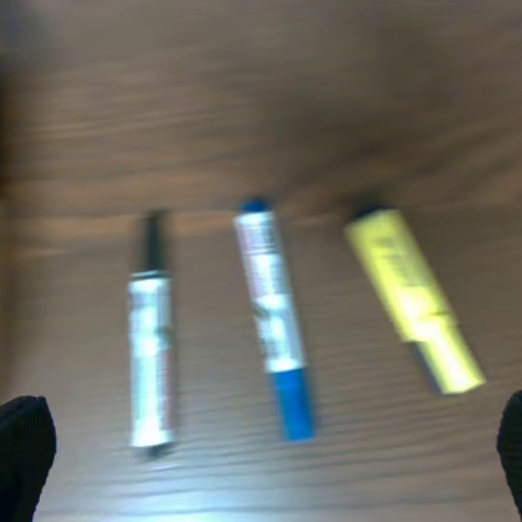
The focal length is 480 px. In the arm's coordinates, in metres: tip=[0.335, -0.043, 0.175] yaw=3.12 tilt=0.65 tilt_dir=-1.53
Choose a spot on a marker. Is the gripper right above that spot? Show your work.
Marker: pixel (256, 230)
Spot straight below the gripper: (285, 385)
Gap right in the image ≈ -0.018 m
Gap up in the image ≈ 0.090 m
Image right, in the arm's axes = (cos(yaw), sin(yaw)) = (cos(3.12), sin(3.12)) = (-1.000, 0.022)
Image up, in the arm's axes = (-sin(yaw), cos(yaw)) = (-0.022, -1.000)
Move = gap right · image right + gap up · image up = -0.018 · (-1.000, 0.022) + 0.090 · (-0.022, -1.000) = (0.016, -0.090) m
Target = tip + move = (0.335, -0.043) + (0.016, -0.090) = (0.351, -0.133) m
Distance to move = √(0.016² + (-0.090)²) = 0.091 m
Lined up (within 0.02 m)? 0.091 ≥ 0.02, so no
